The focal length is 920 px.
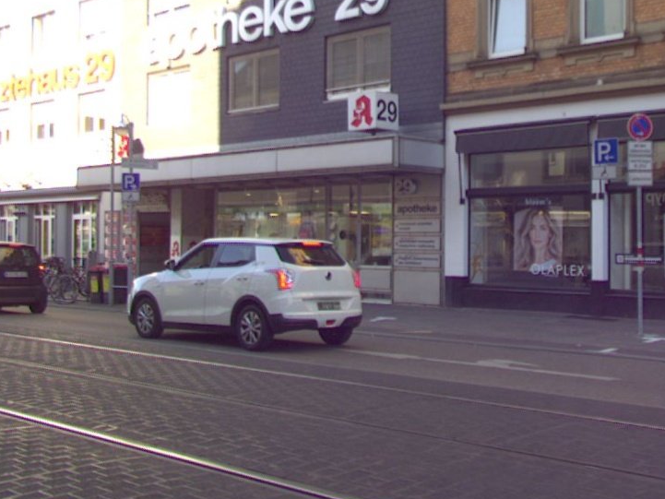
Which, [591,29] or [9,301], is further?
[9,301]

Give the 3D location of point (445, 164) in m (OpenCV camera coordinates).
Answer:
(2.53, -1.82, 20.22)

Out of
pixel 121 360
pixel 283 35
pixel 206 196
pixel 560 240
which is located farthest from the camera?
pixel 206 196

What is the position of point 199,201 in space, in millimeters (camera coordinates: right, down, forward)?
(-3921, -1391, 27776)

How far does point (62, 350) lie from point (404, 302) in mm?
9810

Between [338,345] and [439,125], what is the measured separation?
7.93 meters

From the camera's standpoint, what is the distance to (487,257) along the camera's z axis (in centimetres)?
2101

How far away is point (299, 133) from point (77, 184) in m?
8.47

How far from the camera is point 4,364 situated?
11.0m

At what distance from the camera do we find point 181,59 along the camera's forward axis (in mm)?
27176

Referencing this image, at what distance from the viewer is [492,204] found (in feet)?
69.4

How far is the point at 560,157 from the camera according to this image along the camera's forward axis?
62.2ft

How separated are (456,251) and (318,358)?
8.10 meters

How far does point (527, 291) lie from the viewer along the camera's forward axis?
18920mm

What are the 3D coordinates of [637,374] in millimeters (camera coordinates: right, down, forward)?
(3664, 1467, 10876)

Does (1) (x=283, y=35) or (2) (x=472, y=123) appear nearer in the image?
(2) (x=472, y=123)

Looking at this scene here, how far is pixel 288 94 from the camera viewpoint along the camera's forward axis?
2384 cm

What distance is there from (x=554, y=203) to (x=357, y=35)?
6642 millimetres

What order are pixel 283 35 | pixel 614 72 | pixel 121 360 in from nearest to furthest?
pixel 121 360 < pixel 614 72 < pixel 283 35

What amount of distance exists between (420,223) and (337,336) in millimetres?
7622

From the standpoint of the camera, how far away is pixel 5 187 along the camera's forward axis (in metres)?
40.1

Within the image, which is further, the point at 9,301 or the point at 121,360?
the point at 9,301

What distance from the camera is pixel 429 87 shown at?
20.4m
